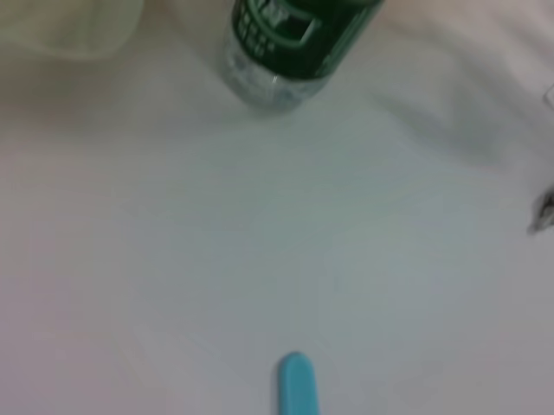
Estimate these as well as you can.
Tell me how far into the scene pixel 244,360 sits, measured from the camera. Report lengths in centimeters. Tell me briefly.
Pixel 244,360 sits 22.0 cm from the camera.
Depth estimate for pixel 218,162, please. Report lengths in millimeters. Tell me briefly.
The distance from the camera to pixel 218,162 is 255 mm.
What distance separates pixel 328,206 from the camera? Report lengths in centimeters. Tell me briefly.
The camera sees pixel 328,206 at a depth of 26.7 cm.
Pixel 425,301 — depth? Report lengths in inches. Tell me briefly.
The distance from the camera to pixel 425,301 is 10.4 in.
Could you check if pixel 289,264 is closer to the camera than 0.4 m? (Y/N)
Y
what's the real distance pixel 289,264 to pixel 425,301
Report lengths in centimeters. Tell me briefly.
Pixel 289,264 and pixel 425,301 are 7.3 cm apart.
